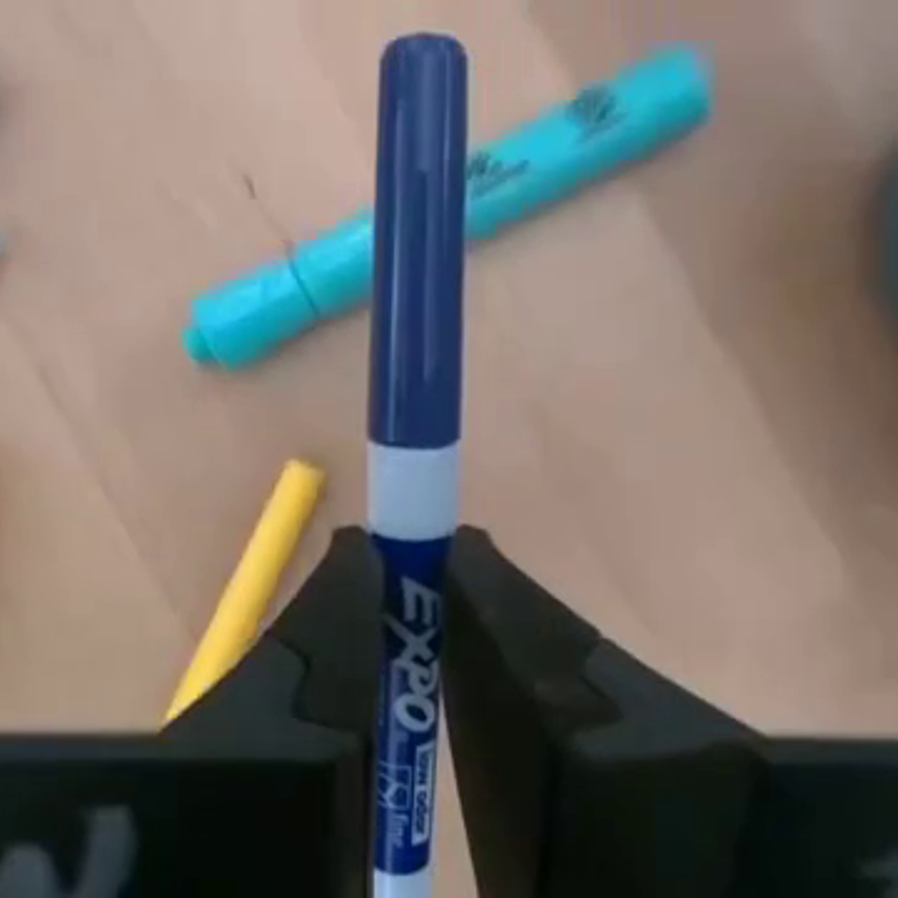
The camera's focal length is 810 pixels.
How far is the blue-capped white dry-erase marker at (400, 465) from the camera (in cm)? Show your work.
Physical size ≈ 1.1 cm
Edges: (367, 465), (457, 467)
Apparent size = √((457 - 367)² + (467 - 465)²) = 90 px
Depth = focal length × physical size / apparent size = 810 × 1.1 / 90 = 9.9 cm
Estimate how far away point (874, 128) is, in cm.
18.0
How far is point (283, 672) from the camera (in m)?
0.066
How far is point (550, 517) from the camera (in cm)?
18.6
